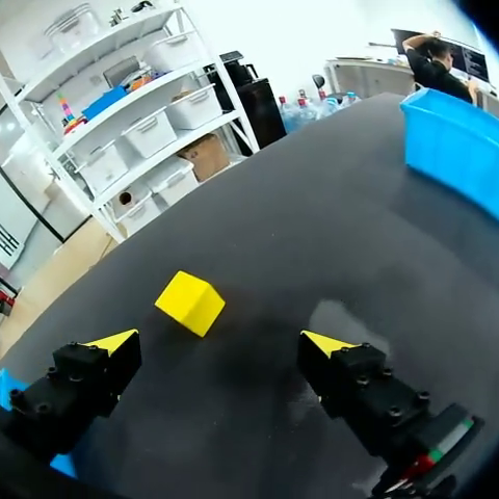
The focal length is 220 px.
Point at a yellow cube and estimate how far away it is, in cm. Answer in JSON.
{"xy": [189, 301], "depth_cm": 13.4}
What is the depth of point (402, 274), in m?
0.11
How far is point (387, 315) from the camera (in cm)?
10.1
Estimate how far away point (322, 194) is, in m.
0.19
